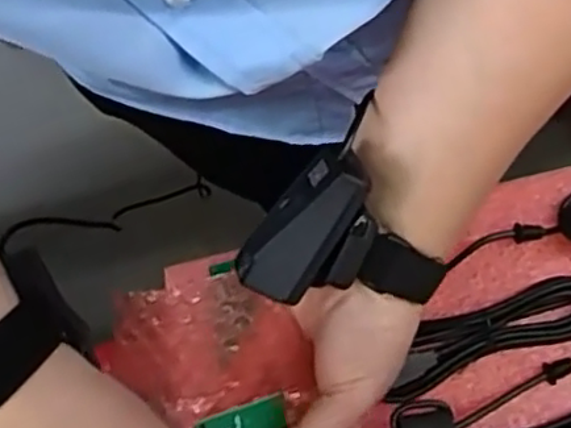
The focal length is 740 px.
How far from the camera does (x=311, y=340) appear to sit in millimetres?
389

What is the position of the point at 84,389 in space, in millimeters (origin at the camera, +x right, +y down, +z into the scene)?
(-74, 65, 313)

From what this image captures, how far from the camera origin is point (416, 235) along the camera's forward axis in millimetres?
342

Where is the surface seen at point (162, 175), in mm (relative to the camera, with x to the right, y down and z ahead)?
(-183, -62, 1194)

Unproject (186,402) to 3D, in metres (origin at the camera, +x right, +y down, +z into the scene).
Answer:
(-0.044, 0.086, 0.378)

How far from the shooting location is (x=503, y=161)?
1.082 ft

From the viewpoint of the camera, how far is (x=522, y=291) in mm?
446

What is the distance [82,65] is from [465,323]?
0.905ft

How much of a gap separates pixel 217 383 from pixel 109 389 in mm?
72

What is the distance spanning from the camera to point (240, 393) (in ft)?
1.260

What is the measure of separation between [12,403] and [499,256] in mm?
289

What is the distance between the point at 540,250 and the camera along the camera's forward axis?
0.461 m

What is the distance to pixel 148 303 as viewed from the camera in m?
0.369

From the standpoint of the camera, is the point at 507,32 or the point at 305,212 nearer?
the point at 507,32

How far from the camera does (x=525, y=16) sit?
282mm

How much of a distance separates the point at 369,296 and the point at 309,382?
63 mm

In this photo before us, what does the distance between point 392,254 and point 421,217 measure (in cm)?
2.4

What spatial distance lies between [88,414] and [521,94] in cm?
21.2

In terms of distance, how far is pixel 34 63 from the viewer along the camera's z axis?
44.37 inches
